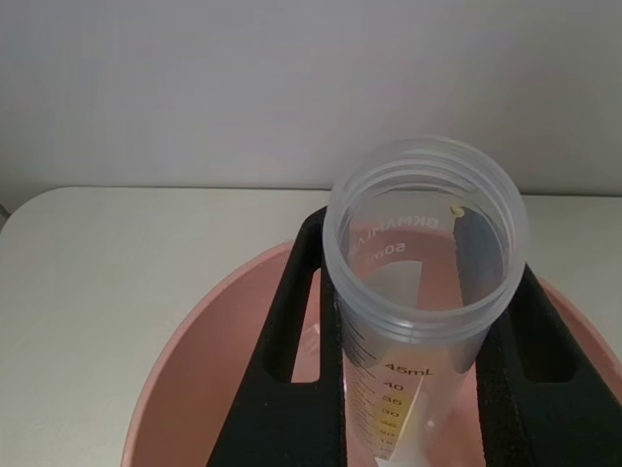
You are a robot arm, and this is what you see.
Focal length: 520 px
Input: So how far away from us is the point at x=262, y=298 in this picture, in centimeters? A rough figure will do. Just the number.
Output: 18
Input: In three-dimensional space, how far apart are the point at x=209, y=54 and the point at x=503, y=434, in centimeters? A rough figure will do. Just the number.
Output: 17
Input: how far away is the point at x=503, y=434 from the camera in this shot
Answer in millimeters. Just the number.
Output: 77
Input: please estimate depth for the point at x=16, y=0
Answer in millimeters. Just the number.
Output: 174
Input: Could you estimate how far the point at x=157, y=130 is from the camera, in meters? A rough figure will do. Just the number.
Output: 0.23
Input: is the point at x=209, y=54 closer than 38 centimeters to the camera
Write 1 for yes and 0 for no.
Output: 1
